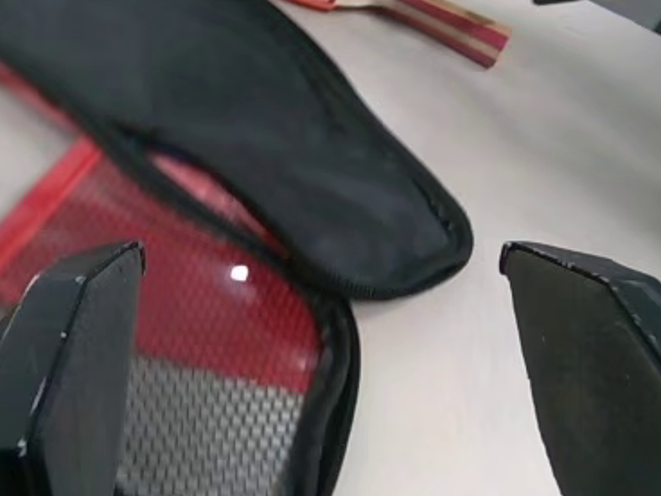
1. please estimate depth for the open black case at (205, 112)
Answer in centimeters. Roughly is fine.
30 centimeters
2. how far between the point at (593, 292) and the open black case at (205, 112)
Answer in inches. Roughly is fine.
10 inches
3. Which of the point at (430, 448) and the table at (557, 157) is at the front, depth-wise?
The point at (430, 448)
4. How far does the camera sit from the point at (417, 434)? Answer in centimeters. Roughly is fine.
24 centimeters
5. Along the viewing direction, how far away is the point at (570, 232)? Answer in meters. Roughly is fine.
0.36 meters
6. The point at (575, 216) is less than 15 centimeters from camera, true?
No
